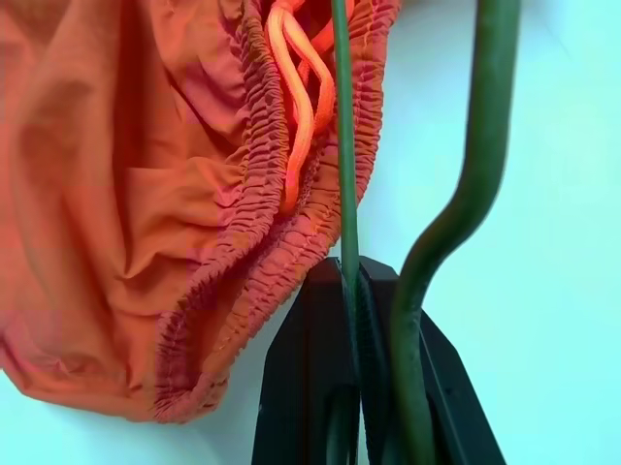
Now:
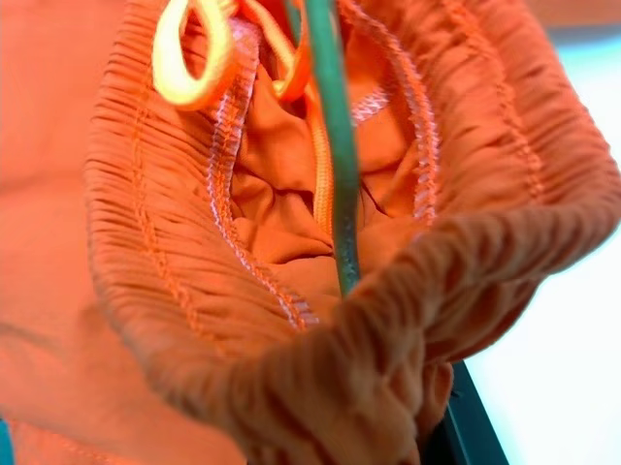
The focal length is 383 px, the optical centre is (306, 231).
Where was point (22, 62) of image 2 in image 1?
out of view
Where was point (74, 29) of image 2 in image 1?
out of view
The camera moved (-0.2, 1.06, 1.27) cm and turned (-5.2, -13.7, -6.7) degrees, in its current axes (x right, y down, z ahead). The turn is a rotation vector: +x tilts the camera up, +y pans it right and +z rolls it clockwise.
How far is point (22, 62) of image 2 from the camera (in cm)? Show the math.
Same point in image 1: out of view, so can't triangulate
Depth by eye ~ 11.9 cm
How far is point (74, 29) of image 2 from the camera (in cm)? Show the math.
Same point in image 1: out of view, so can't triangulate
Depth by eye ~ 12.2 cm
